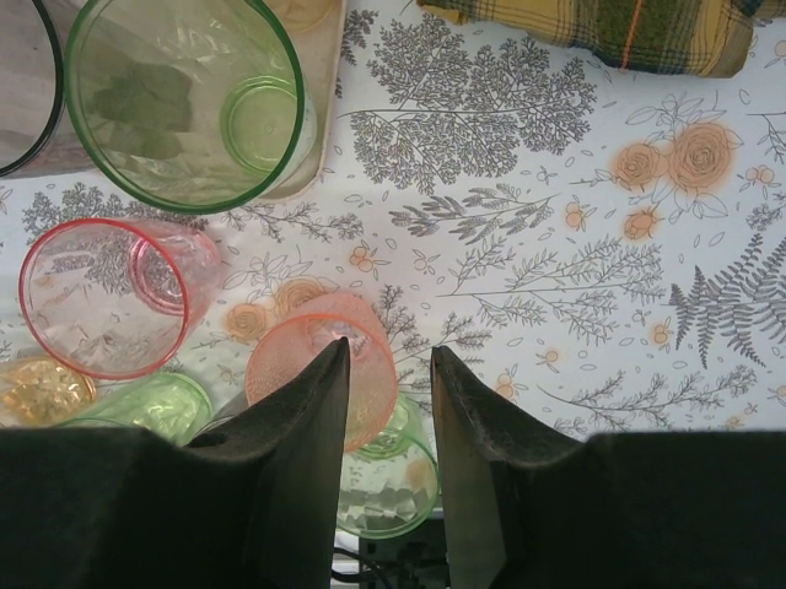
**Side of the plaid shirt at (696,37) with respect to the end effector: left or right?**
right

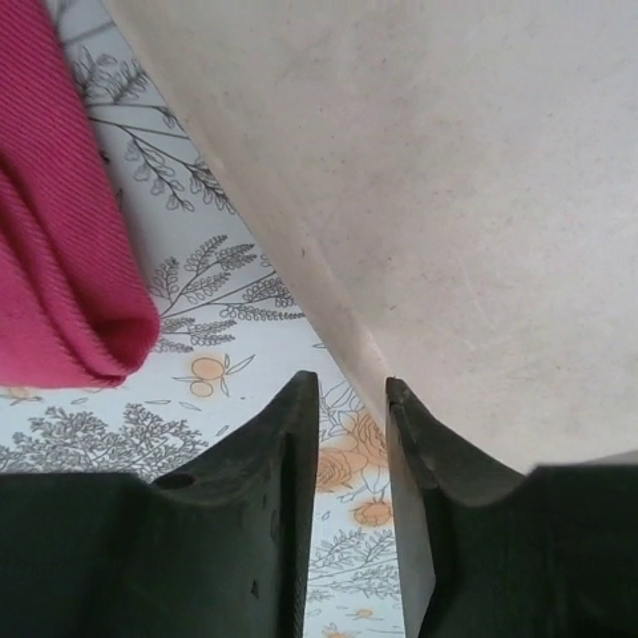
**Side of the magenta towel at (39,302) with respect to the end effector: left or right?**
left

